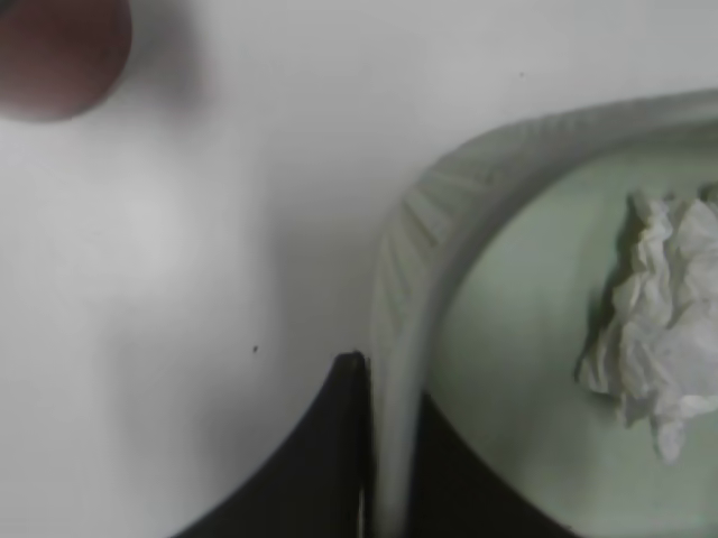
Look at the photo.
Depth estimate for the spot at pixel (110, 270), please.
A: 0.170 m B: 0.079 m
A
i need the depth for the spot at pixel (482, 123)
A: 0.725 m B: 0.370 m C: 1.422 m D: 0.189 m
D
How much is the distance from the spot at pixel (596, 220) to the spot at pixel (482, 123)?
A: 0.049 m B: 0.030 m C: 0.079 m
A
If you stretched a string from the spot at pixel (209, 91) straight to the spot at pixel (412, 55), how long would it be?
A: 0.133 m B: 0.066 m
B
